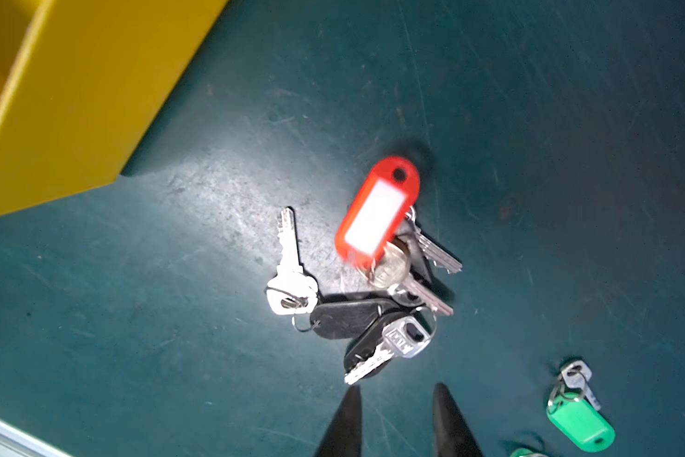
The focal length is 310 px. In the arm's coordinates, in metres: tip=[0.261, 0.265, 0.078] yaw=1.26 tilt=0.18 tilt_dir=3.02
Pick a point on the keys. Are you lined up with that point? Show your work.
Keys: at (375, 277)
Going straight down, the gripper lands at: (394, 302)
Offset right in the image ≈ -0.010 m
Offset up in the image ≈ 0.017 m
Image right, in the arm's axes = (cos(yaw), sin(yaw)) = (cos(1.26), sin(1.26)) = (0.306, 0.952)
Image up, in the arm's axes = (-sin(yaw), cos(yaw)) = (-0.952, 0.306)
Move = offset right * image right + offset up * image up = -0.010 * (0.306, 0.952) + 0.017 * (-0.952, 0.306) = (-0.019, -0.004) m
New position = tip + move = (0.261, 0.265) + (-0.019, -0.004) = (0.242, 0.261) m
Length of the move = sqrt((-0.019)^2 + (-0.004)^2) = 0.019 m
Lined up (within 0.02 m)? 0.019 < 0.02, so yes
